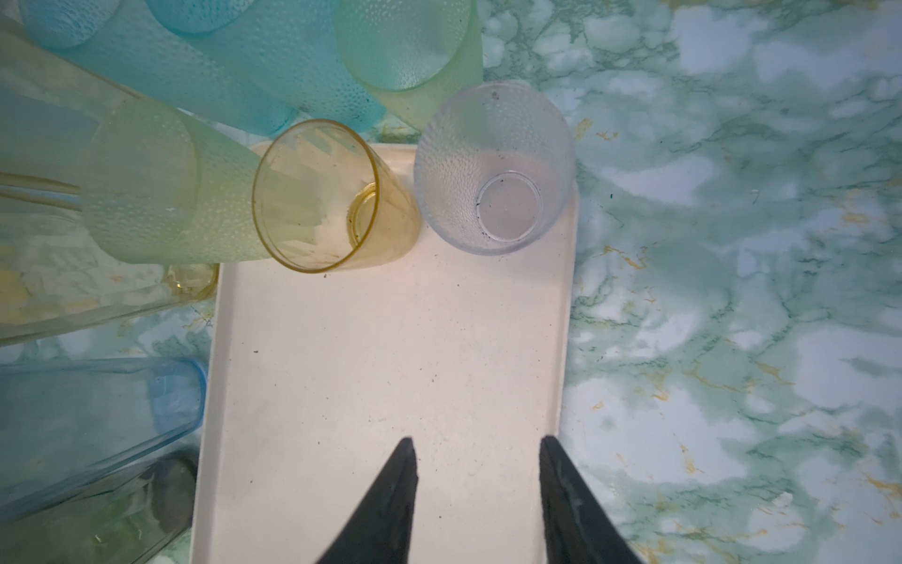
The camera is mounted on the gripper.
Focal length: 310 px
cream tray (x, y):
<390, 352>
